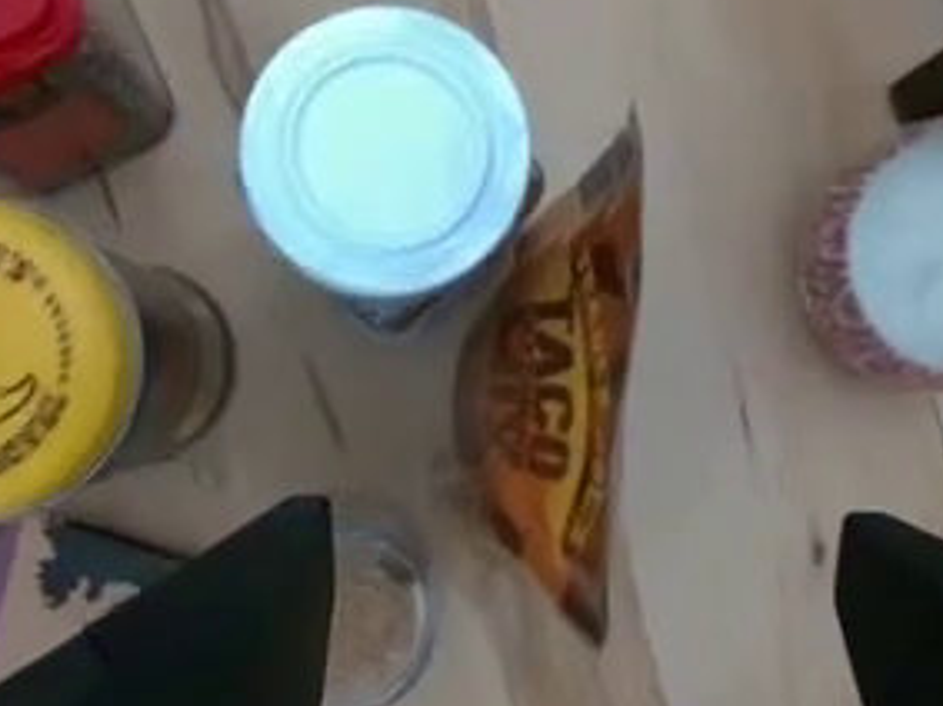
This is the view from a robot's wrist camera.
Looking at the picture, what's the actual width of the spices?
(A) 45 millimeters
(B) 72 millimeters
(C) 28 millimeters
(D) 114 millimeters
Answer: (A)
